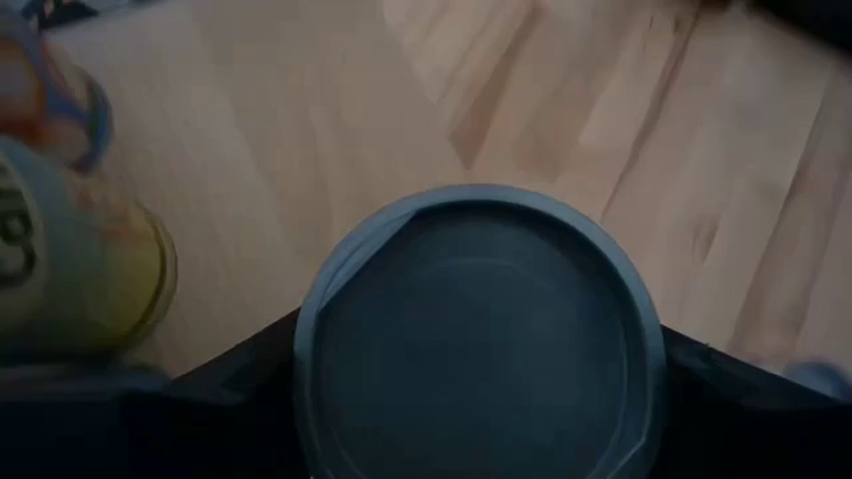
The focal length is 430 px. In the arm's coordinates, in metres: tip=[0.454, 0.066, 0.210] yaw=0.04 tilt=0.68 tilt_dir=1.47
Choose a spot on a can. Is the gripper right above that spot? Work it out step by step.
Can: at (87, 250)
Spot straight below the gripper: (468, 318)
Gap right in the picture ≈ -0.103 m
Gap up in the picture ≈ 0.018 m
Picture right, in the arm's axes = (cos(yaw), sin(yaw)) = (cos(0.04), sin(0.04)) = (0.999, 0.040)
Picture up, in the arm's axes = (-sin(yaw), cos(yaw)) = (-0.040, 0.999)
Move = gap right × picture right + gap up × picture up = -0.103 × (0.999, 0.040) + 0.018 × (-0.040, 0.999) = (-0.104, 0.014) m
New position = tip + move = (0.454, 0.066) + (-0.104, 0.014) = (0.350, 0.080) m
Distance to move = √((-0.104)² + 0.014²) = 0.105 m
Lined up (within 0.02 m)? 0.105 ≥ 0.02, so no
